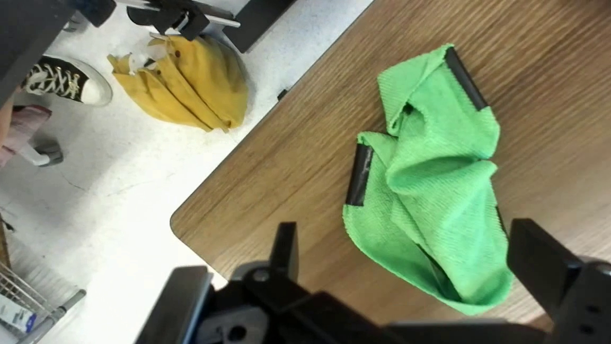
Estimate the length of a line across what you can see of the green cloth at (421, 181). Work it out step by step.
True span: about 18.2 cm
Edge pixels: (410, 59), (432, 295)
Apparent span = sqrt((432 - 410)^2 + (295 - 59)^2) = 237 px
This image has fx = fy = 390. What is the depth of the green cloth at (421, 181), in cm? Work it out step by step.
Depth = focal length * true span / apparent span = 390 * 18.2 / 237 = 29.9 cm
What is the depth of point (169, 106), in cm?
91.0
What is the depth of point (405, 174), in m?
0.285
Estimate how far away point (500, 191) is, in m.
0.306
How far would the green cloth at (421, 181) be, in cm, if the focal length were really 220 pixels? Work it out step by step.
Depth = focal length * true span / apparent span = 220 * 18.2 / 237 = 16.9 cm
